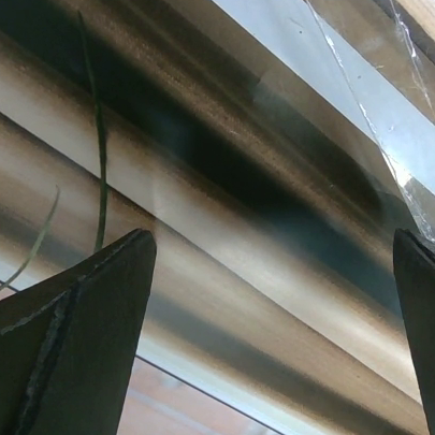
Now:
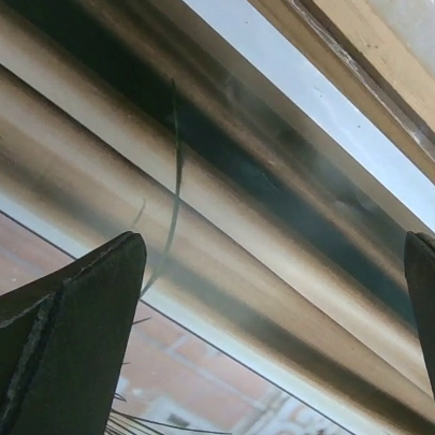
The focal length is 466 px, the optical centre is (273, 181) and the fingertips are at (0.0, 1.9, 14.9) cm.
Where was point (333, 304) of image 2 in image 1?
[330, 321]
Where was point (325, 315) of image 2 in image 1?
[320, 335]
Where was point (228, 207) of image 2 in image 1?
[177, 196]
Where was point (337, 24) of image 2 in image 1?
out of view
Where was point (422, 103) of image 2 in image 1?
out of view
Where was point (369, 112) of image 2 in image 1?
[376, 55]
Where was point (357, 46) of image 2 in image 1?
out of view
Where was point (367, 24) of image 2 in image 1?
out of view
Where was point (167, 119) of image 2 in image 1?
[76, 72]
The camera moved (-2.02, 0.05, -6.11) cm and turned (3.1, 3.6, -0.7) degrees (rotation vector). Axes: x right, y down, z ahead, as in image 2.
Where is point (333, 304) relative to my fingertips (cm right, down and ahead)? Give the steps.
Same point in image 1: (330, 321)
Lens distortion: small
Corrected for the turn = (330, 321) rotated by (-3.1, -3.6, 0.7) degrees = (299, 349)
Shift in y = 349 − 304 = 45 px
Pixels from centre = 349 − 181 = 168 px
Depth = (focal length × move down − pixels from centre × move ahead) / shift = (466 × 0.05 − 168 × (-6.11)) / 45 = (23.3 − (-1026.48)) / 45 = 1049.78 / 45 = 23.3 cm
Right of the camera = (x − centre x) × depth / focal length = (333 − 273) × 23.3 / 466 = 3.0 cm
Down from the camera = (y − centre y) × depth / focal length = (304 − 181) × 23.3 / 466 = 6.2 cm
Offset = (right, down, depth) − fingertips = (3.0, 6.2, 23.3) − (0.0, 1.9, 14.9) = (3.0, 4.3, 8.4) cm
Between the fingers? no
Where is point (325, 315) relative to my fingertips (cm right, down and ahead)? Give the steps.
Same point in image 1: (320, 335)
Lens distortion: small
Corrected for the turn = (320, 335) rotated by (-3.1, -3.6, 0.7) degrees = (289, 363)
Shift in y = 363 − 315 = 48 px
Pixels from centre = 363 − 181 = 182 px
Depth = (focal length × move down − pixels from centre × move ahead) / shift = (466 × 0.05 − 182 × (-6.11)) / 48 = (23.3 − (-1112.02)) / 48 = 1135.32 / 48 = 23.7 cm
Right of the camera = (x − centre x) × depth / focal length = (325 − 273) × 23.7 / 466 = 2.6 cm
Down from the camera = (y − centre y) × depth / focal length = (315 − 181) × 23.7 / 466 = 6.8 cm
Offset = (right, down, depth) − fingertips = (2.6, 6.8, 23.7) − (0.0, 1.9, 14.9) = (2.6, 4.9, 8.8) cm
Between the fingers? no
